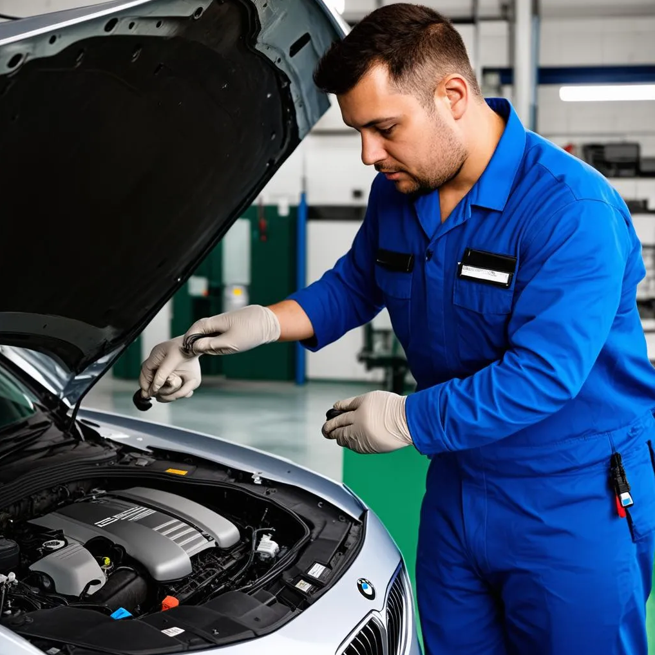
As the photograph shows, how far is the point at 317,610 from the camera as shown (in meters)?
1.48

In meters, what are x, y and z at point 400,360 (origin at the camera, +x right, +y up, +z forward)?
(0.58, -0.26, 6.21)

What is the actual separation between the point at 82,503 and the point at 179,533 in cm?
31

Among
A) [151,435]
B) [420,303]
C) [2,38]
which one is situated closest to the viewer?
[2,38]

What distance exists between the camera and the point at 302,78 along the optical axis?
69.3 inches

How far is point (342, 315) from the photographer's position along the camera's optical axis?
193 centimetres

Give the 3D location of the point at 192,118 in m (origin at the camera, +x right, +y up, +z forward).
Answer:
(-0.28, 0.43, 1.63)

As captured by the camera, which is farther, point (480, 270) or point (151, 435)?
point (151, 435)

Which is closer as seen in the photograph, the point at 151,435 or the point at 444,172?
the point at 444,172

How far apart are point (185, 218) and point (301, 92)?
0.40m

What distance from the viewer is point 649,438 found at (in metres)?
1.63

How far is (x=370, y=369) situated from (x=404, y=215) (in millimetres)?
4820

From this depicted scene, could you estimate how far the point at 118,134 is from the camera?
1.54m

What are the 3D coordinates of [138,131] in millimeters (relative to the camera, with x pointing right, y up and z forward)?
(-378, 393, 1571)

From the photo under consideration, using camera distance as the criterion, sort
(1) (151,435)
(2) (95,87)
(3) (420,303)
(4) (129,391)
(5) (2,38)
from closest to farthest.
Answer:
(5) (2,38), (2) (95,87), (3) (420,303), (1) (151,435), (4) (129,391)

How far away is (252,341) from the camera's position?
1.84m

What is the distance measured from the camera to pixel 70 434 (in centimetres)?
214

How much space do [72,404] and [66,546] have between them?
577 millimetres

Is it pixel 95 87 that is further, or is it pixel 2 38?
pixel 95 87

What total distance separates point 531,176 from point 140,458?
4.12ft

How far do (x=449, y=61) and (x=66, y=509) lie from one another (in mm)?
1312

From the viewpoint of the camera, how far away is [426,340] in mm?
1672

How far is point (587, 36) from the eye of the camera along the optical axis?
296 inches
